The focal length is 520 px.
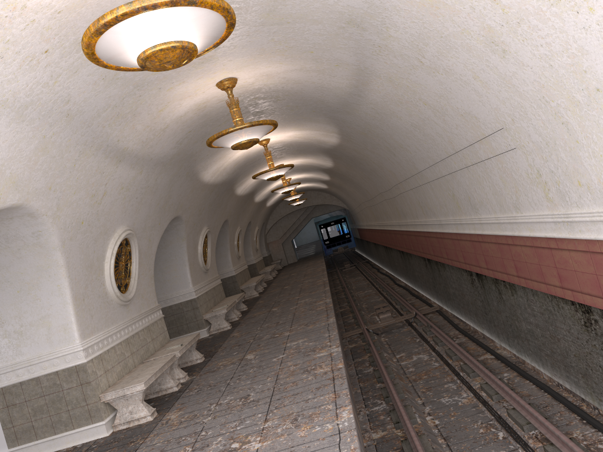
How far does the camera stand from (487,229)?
23.8ft

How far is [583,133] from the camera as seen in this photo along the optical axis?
159 inches

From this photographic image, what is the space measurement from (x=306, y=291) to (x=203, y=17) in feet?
42.1

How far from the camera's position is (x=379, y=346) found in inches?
420

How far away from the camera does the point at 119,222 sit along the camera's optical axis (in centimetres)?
801

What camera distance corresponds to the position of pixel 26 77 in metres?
4.30

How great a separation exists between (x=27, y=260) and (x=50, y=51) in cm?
304

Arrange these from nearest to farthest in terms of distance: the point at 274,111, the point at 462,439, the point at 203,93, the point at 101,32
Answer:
the point at 101,32 → the point at 462,439 → the point at 203,93 → the point at 274,111

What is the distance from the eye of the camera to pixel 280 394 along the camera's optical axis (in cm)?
618

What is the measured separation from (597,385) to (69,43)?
614 centimetres

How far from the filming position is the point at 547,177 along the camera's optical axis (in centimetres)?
494

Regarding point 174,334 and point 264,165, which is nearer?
point 174,334

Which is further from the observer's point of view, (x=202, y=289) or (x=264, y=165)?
(x=264, y=165)

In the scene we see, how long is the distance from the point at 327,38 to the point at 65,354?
5026 millimetres

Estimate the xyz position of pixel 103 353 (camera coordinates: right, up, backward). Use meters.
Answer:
(-2.72, -1.75, -7.18)

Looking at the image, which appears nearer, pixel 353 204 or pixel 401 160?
pixel 401 160

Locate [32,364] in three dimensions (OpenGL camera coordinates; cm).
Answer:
(-342, -176, -665)

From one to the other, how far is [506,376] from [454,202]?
9.06ft

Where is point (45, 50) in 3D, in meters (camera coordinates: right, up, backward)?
(-2.06, 1.41, -4.20)

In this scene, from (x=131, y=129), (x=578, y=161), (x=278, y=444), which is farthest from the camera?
(x=131, y=129)

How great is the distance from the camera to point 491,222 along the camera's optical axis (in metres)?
6.93

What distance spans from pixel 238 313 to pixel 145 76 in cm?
959

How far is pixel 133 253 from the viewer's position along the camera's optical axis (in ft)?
28.7
